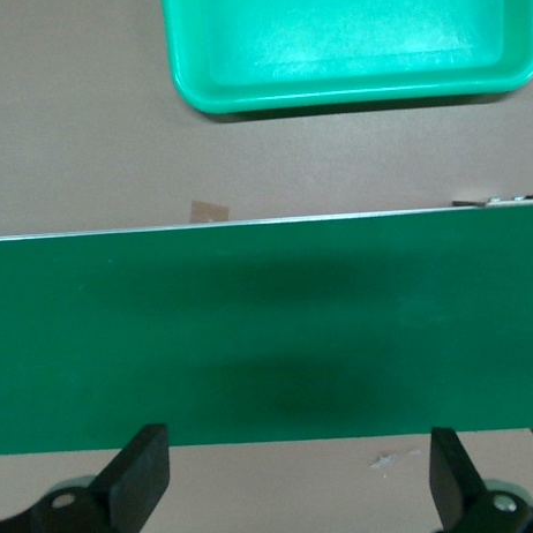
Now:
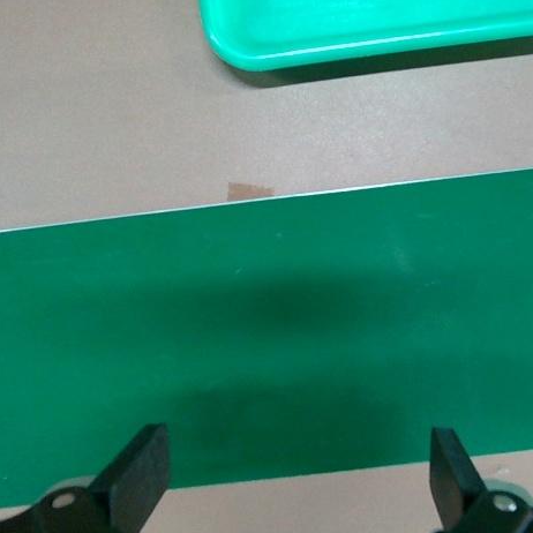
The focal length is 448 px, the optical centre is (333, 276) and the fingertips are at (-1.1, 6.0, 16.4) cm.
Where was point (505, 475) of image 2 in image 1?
[416, 456]
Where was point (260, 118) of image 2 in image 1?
[219, 148]
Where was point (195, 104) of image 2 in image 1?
[165, 134]
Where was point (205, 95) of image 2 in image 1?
[173, 126]
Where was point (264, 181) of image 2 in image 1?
[222, 201]
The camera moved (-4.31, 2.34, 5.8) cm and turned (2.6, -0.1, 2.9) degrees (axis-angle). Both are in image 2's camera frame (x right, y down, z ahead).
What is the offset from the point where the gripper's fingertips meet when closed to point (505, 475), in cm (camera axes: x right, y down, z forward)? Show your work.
Same point in image 1: (416, 456)
Lens distortion: small
With the camera's turn undone = (416, 456) rotated by (-2.6, 0.1, -2.9) degrees = (428, 476)
Shift in x = 428 - 505 = -77 px
Pixels from centre = 428 - 333 = 95 px
Depth = (focal length * move right - pixels from centre * move ahead) / shift = (448 * (-4.31) - 95 * 5.8) / (-77) = (-1930.88 - 551) / (-77) = -2481.88 / (-77) = 32.2 cm
Right of the camera ≈ 12.6 cm
Down from the camera ≈ 14.5 cm
Offset = (right, down, depth) - fingertips = (12.6, 14.5, 32.2) - (-1.1, 6.0, 16.4) = (13.7, 8.5, 15.8) cm
Is that point where the fingertips would close? no
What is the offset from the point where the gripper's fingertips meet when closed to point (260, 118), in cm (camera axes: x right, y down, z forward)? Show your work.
Same point in image 1: (219, 148)
Lens distortion: small
With the camera's turn undone = (219, 148) rotated by (-2.6, 0.1, -2.9) degrees = (215, 176)
Shift in y = 176 - 118 = 58 px
Pixels from centre = 176 - 276 = -100 px
Depth = (focal length * move down - pixels from centre * move ahead) / shift = (448 * 2.34 - (-100) * 5.8) / 58 = (1048.32 - (-580)) / 58 = 1628.32 / 58 = 28.1 cm
Right of the camera = (x - centre x) * depth / focal length = (260 - 333) * 28.1 / 448 = -4.6 cm
Down from the camera = (y - centre y) * depth / focal length = (118 - 276) * 28.1 / 448 = -9.9 cm
Offset = (right, down, depth) - fingertips = (-4.6, -9.9, 28.1) - (-1.1, 6.0, 16.4) = (-3.5, -15.9, 11.7) cm
Is that point where the fingertips would close? no
